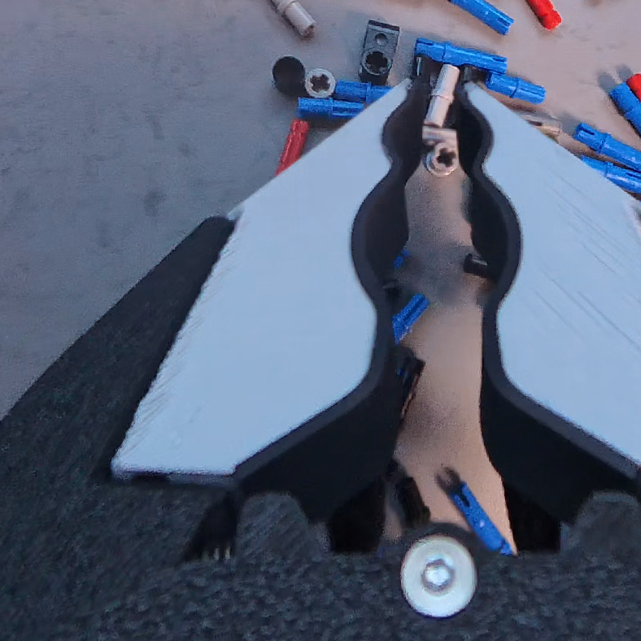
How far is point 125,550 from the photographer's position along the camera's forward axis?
0.068 meters

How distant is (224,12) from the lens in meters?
0.154

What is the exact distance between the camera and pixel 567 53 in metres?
0.155

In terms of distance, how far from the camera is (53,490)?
73mm

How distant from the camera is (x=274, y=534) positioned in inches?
2.58

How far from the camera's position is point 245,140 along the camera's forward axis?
157 mm

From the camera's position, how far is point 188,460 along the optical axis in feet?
0.239

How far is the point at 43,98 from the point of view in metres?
0.156

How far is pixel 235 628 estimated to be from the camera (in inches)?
2.28
